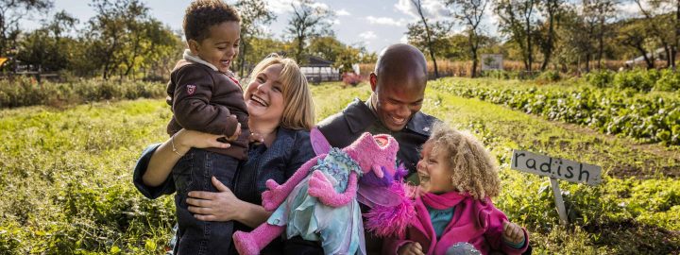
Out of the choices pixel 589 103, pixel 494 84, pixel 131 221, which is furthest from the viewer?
pixel 494 84

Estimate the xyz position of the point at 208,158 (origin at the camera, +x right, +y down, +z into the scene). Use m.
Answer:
(-0.64, 0.15, 2.40)

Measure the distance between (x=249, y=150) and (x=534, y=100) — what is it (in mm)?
13835

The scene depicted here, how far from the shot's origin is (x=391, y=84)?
115 inches

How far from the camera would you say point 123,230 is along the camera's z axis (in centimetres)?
425

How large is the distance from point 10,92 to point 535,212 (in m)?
19.3

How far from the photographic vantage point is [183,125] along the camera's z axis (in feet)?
7.66

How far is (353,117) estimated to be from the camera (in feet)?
10.5

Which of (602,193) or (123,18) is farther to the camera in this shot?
(123,18)

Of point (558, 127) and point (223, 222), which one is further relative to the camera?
point (558, 127)

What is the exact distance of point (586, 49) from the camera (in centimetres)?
4153

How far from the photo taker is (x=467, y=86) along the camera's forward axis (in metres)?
24.6

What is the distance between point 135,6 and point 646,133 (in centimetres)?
3692

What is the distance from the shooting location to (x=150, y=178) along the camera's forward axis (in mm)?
2537

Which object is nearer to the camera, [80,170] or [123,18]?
[80,170]

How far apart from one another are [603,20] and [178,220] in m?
47.9

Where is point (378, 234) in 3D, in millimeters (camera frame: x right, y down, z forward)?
(187, 524, 2416)

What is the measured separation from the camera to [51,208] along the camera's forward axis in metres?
4.45

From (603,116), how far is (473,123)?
3.13 m

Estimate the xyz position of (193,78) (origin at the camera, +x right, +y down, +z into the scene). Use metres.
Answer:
(-0.69, -0.23, 2.31)

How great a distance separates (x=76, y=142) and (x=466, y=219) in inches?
328

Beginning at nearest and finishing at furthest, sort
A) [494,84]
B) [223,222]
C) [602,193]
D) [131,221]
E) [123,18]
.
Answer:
[223,222]
[131,221]
[602,193]
[494,84]
[123,18]

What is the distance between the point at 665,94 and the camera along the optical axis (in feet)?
45.3
